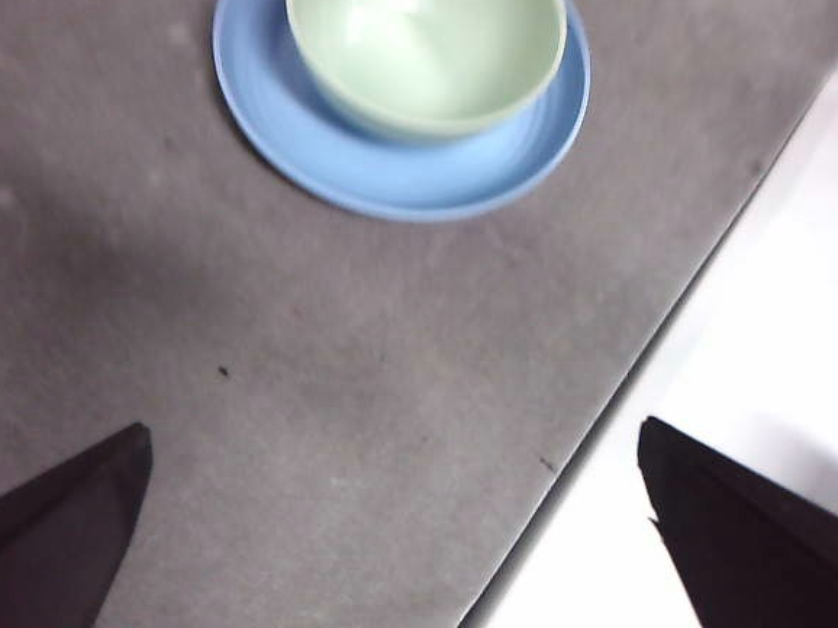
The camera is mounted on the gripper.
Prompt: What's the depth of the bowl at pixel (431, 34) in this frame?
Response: 0.375m

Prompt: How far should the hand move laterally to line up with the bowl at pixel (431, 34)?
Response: right: 0.018m

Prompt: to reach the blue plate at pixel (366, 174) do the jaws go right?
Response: no

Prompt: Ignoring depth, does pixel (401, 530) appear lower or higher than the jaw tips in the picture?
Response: lower

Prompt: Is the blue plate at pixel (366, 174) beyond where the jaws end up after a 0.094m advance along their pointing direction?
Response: yes

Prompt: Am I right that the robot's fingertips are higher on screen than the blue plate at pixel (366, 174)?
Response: no

